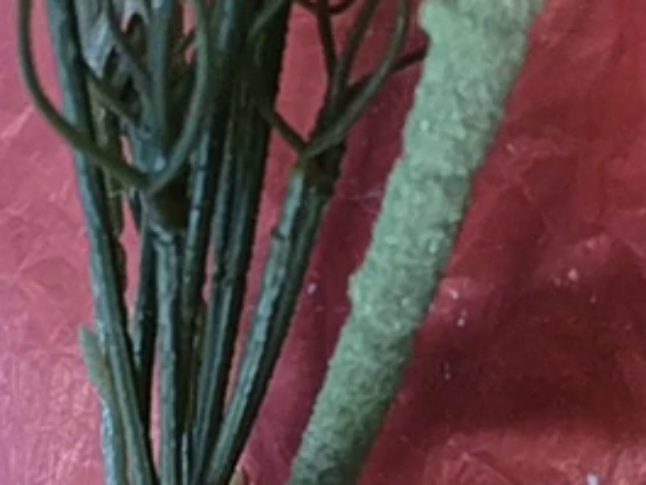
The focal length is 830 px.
Looking at this photo, what's the depth of the spot at column 420, row 442? 8.9cm, roughly.
Looking at this photo, what's the depth of the spot at column 349, row 376? 7.1cm, roughly.
Looking at this photo, what's the depth of the spot at column 379, row 483? 9.5cm, roughly.
Looking at this photo, what's the depth of the spot at column 520, row 198? 7.6cm, roughly.
